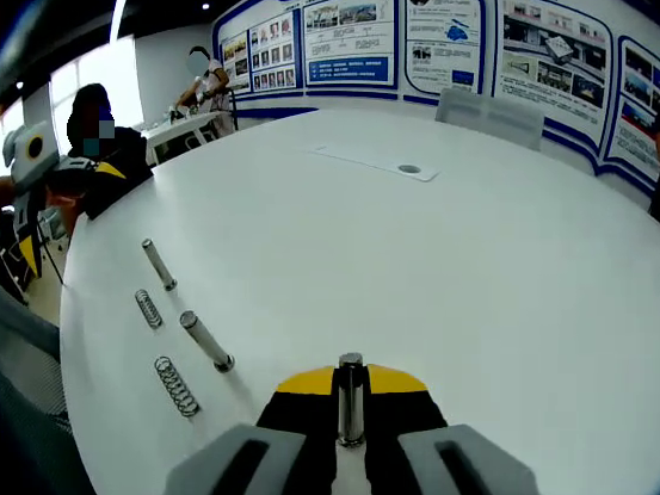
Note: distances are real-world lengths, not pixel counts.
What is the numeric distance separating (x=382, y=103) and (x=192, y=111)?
1.995 m

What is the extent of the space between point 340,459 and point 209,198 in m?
0.397

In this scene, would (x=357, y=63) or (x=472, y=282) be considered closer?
(x=472, y=282)

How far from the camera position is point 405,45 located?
1.556 m

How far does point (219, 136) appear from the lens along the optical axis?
7.346 ft

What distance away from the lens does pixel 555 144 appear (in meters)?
1.179

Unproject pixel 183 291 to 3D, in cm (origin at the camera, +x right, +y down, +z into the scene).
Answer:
(-14.9, 4.4, 22.0)

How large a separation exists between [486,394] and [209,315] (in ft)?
0.737

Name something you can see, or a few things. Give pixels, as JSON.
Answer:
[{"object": "pin", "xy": [347, 407]}]

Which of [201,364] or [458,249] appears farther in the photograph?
[458,249]

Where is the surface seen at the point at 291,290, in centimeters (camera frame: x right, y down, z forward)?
(-3.3, 3.7, 21.5)

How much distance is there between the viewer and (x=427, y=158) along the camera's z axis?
1.529 ft

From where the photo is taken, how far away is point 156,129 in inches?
79.71

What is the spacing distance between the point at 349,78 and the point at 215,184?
7.667ft

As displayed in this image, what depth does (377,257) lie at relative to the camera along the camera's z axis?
24.2cm

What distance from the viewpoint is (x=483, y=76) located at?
1302 millimetres

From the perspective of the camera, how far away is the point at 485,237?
9.99 inches

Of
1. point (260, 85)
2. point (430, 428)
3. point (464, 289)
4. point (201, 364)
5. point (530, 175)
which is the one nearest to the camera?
point (430, 428)
